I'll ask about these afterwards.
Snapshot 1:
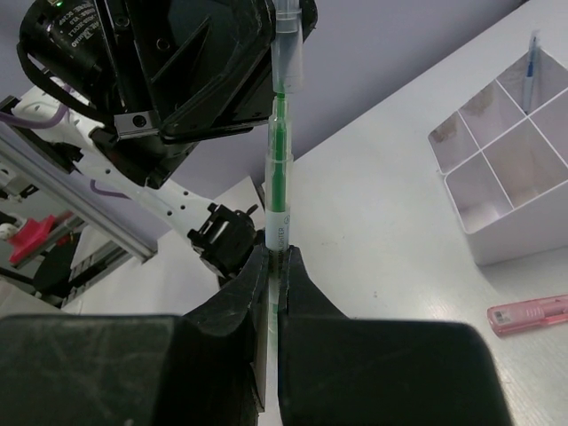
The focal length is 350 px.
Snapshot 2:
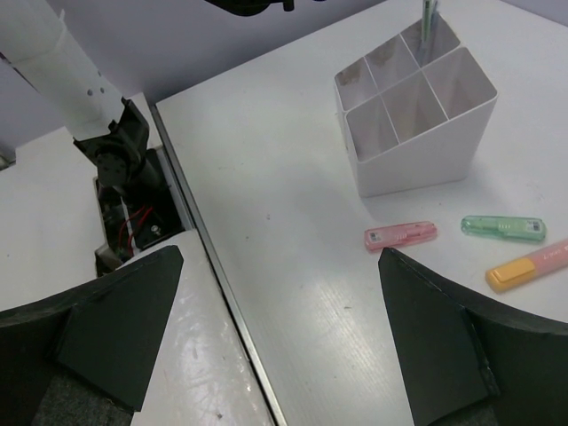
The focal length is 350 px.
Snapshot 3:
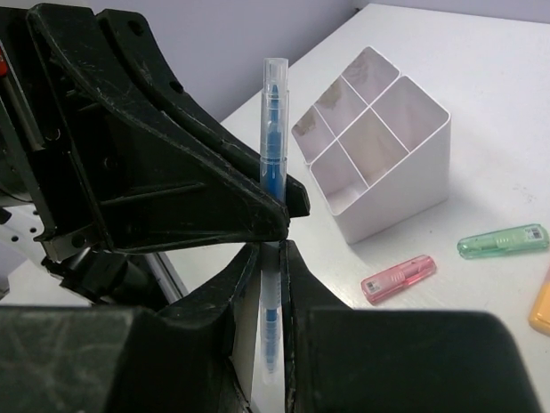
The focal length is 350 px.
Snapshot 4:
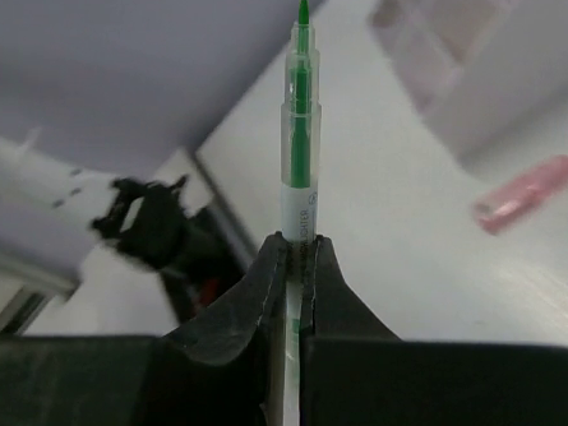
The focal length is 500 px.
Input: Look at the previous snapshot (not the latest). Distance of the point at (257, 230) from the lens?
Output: 133 mm.
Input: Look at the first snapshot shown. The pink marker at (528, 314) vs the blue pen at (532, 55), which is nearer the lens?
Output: The pink marker.
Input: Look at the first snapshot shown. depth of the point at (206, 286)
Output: 642 mm.
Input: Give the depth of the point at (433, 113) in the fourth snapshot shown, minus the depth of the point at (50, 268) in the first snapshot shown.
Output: -921 mm.
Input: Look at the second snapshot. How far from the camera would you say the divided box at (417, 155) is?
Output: 400 mm.
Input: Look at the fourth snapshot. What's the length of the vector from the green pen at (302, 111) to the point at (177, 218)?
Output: 450 mm.
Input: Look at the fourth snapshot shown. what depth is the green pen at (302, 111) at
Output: 124 mm.
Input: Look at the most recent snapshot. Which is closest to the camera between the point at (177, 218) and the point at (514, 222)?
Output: The point at (514, 222).
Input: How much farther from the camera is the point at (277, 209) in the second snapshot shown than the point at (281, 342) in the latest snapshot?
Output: 403 mm.
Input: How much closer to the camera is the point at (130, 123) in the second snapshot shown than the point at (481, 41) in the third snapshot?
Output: 130 mm.
